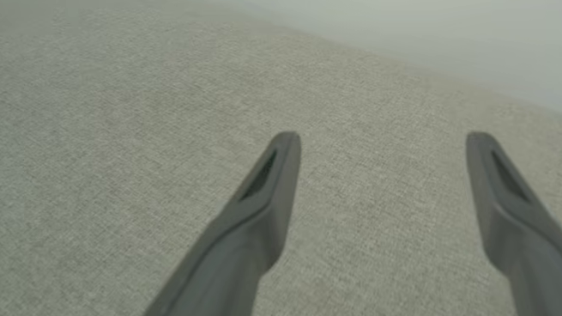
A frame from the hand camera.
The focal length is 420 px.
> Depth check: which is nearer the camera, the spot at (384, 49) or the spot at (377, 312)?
That's the spot at (377, 312).
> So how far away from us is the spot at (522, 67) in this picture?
Roughly 42.0 centimetres.
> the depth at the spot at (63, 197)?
I'd say 25.0 centimetres.
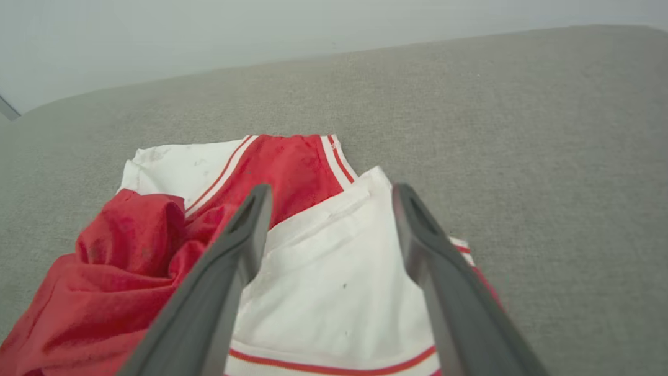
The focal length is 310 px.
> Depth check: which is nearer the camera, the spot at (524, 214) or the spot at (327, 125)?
That's the spot at (524, 214).
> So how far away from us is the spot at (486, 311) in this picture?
Roughly 7.0 centimetres.
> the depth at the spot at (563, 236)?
I'd say 19.4 centimetres.
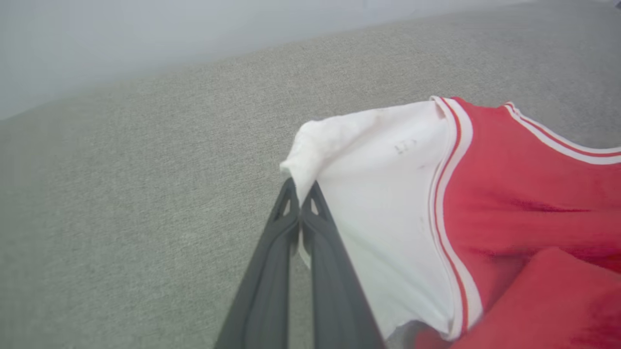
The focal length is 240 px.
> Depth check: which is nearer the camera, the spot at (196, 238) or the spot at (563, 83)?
That's the spot at (196, 238).
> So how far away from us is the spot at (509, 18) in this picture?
Roughly 33.7 centimetres.
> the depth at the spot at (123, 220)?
I'd say 19.0 centimetres.
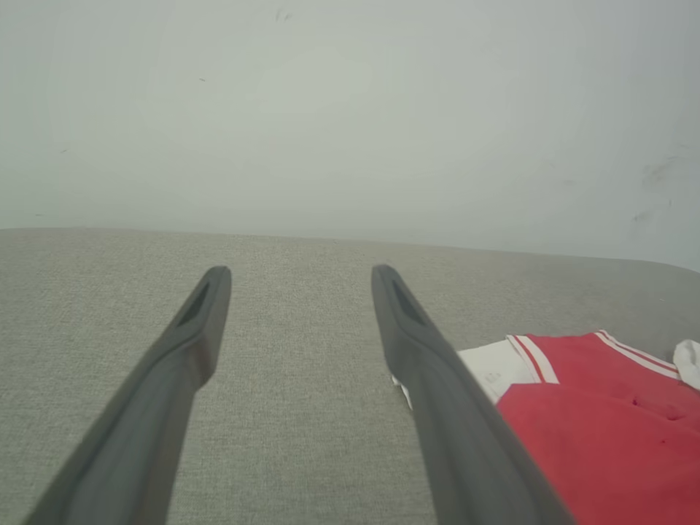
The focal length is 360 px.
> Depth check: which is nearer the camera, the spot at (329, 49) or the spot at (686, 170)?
That's the spot at (329, 49).
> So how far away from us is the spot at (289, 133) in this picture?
Roughly 54.1 centimetres.
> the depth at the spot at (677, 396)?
I'd say 31.1 centimetres.
